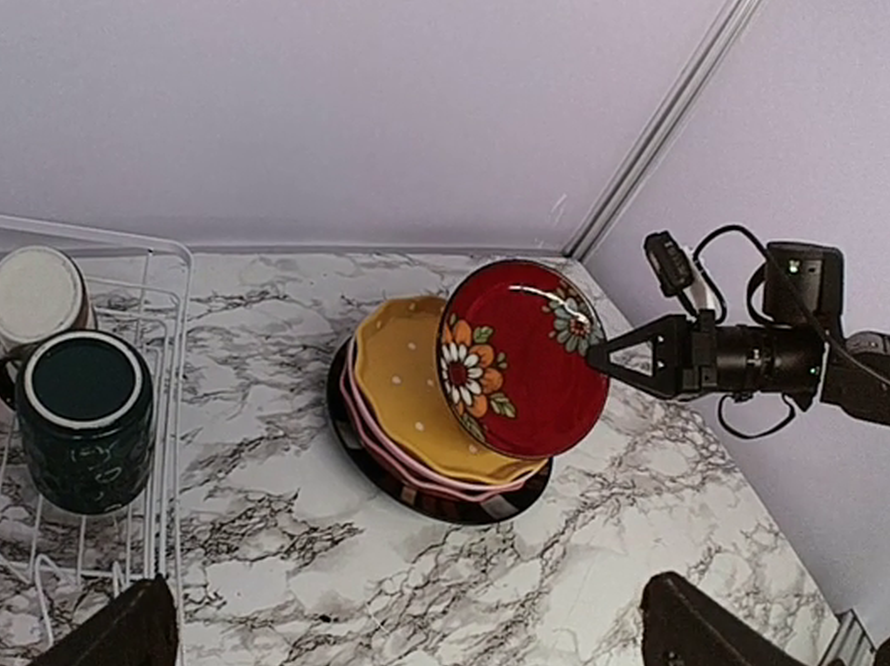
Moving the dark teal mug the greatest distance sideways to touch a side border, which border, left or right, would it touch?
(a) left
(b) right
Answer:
b
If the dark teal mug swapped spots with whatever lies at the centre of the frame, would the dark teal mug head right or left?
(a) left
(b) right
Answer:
b
